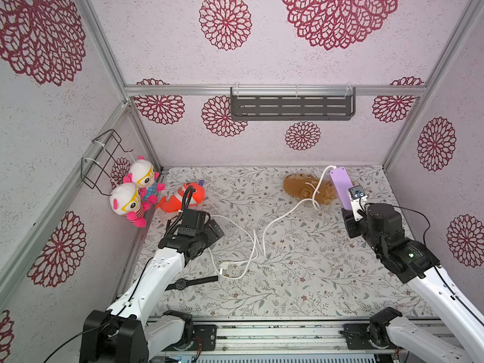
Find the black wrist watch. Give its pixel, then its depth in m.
(181, 283), 0.861 m
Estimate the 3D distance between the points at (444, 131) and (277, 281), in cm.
83.3
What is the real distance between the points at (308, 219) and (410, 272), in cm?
56.9
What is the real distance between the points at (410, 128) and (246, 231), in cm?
85.4
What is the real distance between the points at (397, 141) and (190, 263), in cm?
107.5
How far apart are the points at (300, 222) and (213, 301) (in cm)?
46.4
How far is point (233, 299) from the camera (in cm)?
83.5
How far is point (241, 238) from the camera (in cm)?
98.1
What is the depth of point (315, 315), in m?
0.804
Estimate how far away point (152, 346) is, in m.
0.506
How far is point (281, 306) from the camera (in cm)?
82.3
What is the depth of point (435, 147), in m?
0.941
